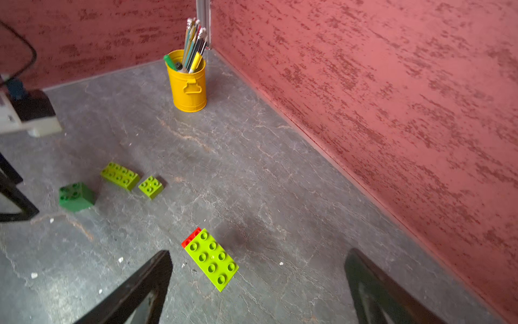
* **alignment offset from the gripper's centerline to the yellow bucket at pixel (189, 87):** 6.7 in to the left, then 1.3 in up
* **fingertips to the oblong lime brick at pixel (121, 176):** 15.0 in
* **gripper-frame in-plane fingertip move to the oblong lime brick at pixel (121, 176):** 10.7 in to the left, then 4.1 in down
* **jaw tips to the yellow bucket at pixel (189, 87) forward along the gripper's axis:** 16.2 in
